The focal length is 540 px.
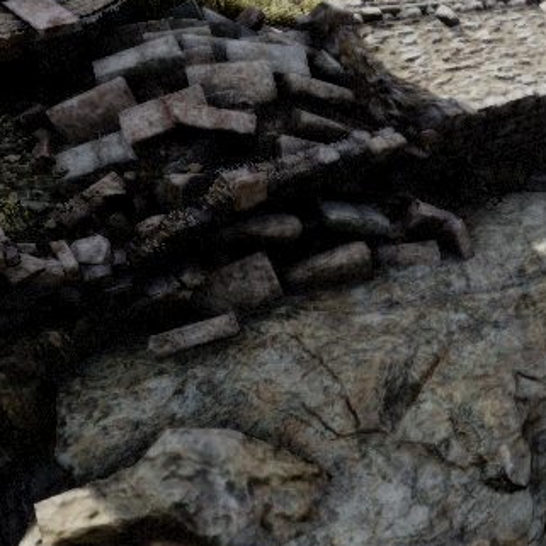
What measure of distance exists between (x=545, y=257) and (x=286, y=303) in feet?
9.05

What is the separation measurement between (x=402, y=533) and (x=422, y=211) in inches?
113

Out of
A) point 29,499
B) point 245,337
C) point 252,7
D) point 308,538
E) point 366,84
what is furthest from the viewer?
point 252,7

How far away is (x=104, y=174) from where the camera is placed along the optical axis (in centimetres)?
483

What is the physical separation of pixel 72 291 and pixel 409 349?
2.35 meters

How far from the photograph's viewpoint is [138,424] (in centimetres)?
362

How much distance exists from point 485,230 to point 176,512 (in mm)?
4116

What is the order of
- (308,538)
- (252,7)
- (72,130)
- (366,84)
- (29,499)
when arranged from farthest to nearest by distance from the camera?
(252,7), (366,84), (72,130), (29,499), (308,538)

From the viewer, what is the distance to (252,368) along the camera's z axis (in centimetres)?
399

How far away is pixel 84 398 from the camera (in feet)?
12.3

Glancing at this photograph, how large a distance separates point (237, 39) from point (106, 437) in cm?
407

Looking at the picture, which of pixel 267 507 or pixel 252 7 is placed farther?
pixel 252 7

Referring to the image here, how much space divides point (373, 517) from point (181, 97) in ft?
12.1

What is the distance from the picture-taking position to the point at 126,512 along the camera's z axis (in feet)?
9.93

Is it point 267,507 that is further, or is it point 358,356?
point 358,356

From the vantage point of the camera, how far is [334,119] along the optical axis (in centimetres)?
548

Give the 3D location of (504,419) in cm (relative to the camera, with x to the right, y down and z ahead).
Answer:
(175, 110, 378)

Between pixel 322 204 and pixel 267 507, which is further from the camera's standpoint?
pixel 322 204

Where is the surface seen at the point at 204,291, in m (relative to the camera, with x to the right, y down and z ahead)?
(-0.48, 0.17, 4.35)

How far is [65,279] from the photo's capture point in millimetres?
3687

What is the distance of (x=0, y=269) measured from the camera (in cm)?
339

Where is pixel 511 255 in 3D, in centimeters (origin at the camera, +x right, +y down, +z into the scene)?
(239, -18, 524)

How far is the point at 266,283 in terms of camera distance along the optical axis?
4374 millimetres
